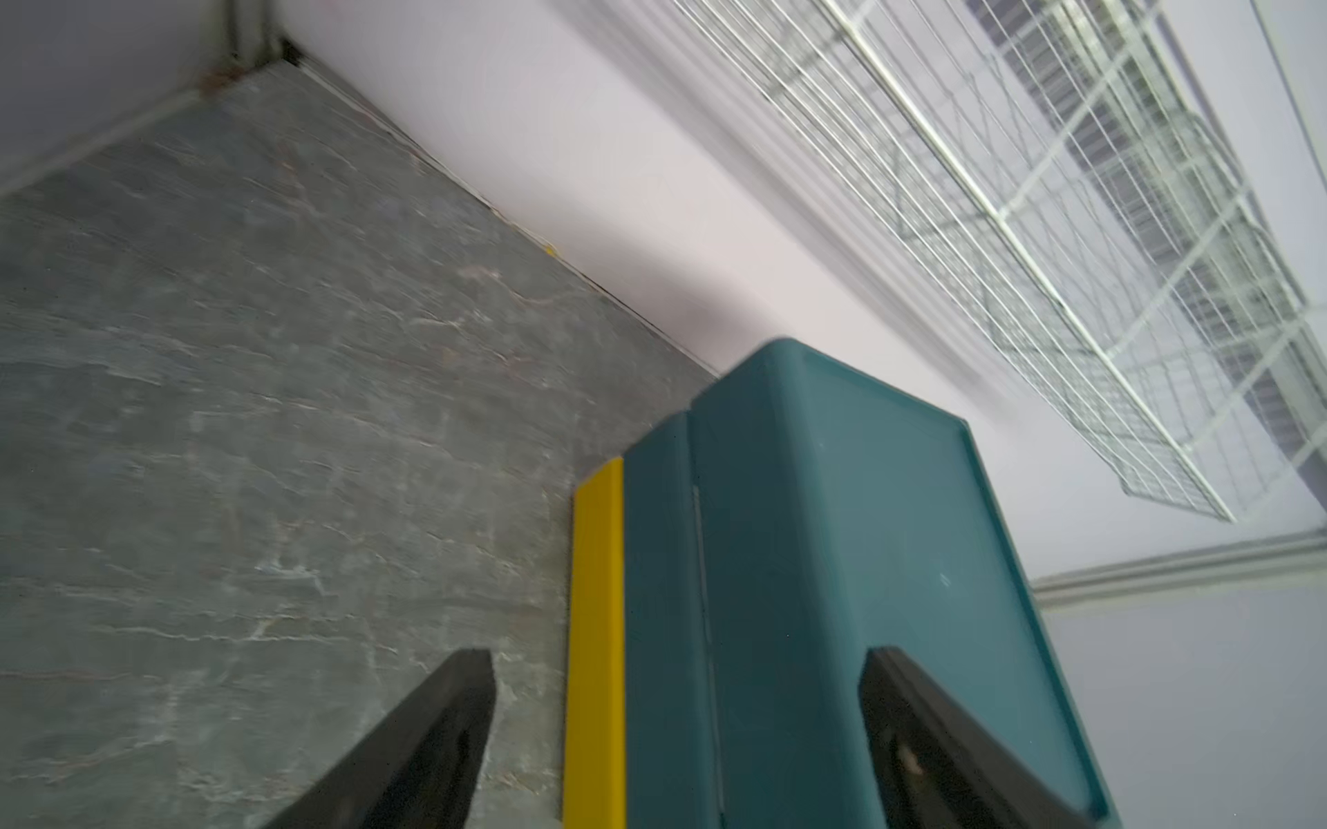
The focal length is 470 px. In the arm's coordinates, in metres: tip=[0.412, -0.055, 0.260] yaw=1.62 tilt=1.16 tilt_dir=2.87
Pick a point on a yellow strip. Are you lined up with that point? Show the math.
Yellow strip: at (596, 660)
Spot straight below the gripper: (415, 713)
Gap right in the image ≈ 0.078 m
Gap up in the image ≈ 0.024 m
Image right, in the arm's axes = (cos(yaw), sin(yaw)) = (cos(1.62), sin(1.62)) = (-0.049, 0.999)
Image up, in the arm's axes = (-sin(yaw), cos(yaw)) = (-0.999, -0.049)
Move = gap right * image right + gap up * image up = 0.078 * (-0.049, 0.999) + 0.024 * (-0.999, -0.049) = (-0.028, 0.077) m
New position = tip + move = (0.412, -0.055) + (-0.028, 0.077) = (0.384, 0.022) m
Distance to move = sqrt((-0.028)^2 + 0.077^2) = 0.082 m
Lined up (within 0.02 m)? 0.082 >= 0.02, so no
